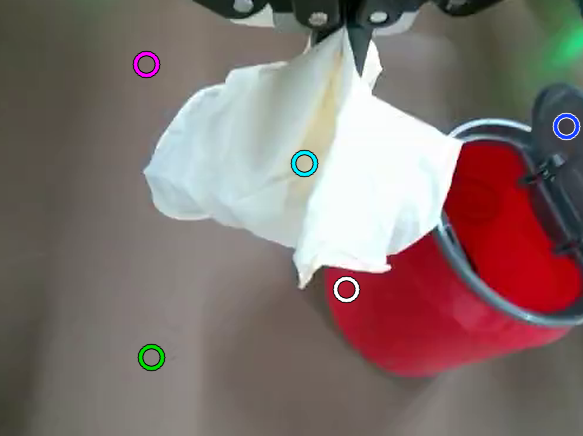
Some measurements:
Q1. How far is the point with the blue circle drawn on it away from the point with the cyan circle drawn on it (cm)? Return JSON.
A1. {"estimate_cm": 25.6}

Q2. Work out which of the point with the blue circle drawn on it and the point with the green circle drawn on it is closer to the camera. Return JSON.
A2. {"estimate": "point with the blue circle drawn on it"}

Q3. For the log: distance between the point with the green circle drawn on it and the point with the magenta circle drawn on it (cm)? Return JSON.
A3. {"estimate_cm": 33.6}

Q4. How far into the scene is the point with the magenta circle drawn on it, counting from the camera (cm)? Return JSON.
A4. {"estimate_cm": 54.2}

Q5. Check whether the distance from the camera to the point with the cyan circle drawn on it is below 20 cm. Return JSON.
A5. {"estimate": true}

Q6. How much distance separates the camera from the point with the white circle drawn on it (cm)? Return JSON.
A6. {"estimate_cm": 42.2}

